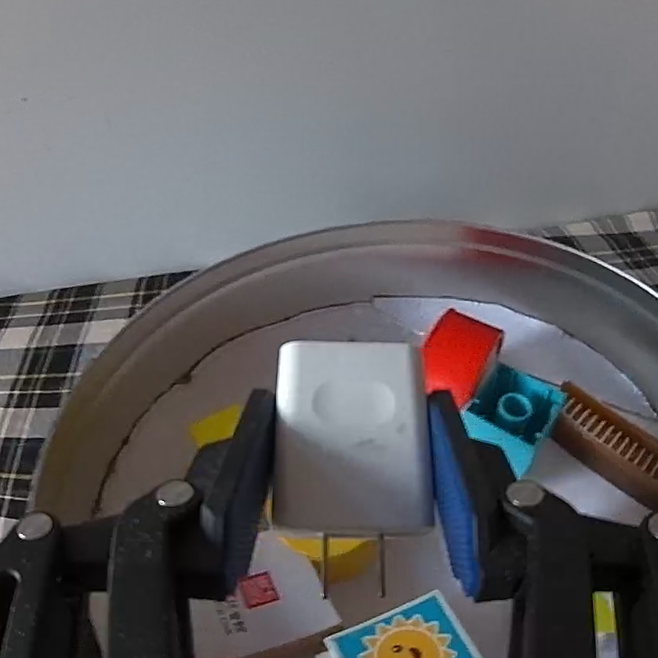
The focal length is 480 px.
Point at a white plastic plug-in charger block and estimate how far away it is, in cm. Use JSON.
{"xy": [345, 438], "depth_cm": 10.3}
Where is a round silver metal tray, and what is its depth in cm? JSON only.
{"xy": [655, 303], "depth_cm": 18.4}
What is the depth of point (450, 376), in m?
0.172
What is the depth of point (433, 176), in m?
0.313
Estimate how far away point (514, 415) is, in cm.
17.1
